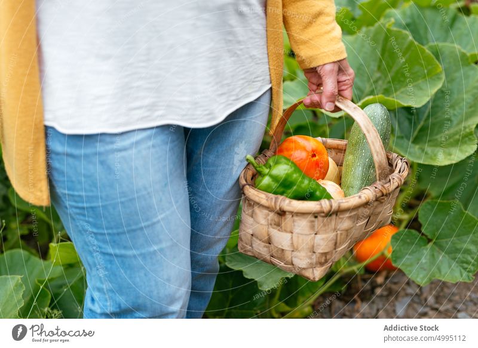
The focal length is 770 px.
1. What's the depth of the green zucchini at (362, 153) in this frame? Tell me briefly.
The distance from the camera to the green zucchini at (362, 153) is 1328 millimetres.
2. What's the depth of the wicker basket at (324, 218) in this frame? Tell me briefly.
The distance from the camera to the wicker basket at (324, 218) is 1141 millimetres.
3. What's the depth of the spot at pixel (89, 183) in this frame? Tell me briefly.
The distance from the camera to the spot at pixel (89, 183) is 1072 millimetres.
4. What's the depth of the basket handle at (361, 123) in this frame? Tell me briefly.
The distance from the camera to the basket handle at (361, 123) is 1186 millimetres.
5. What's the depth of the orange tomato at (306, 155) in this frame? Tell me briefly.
The distance from the camera to the orange tomato at (306, 155) is 1260 millimetres.
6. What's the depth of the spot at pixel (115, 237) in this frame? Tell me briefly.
The distance from the camera to the spot at pixel (115, 237) is 1110 millimetres.
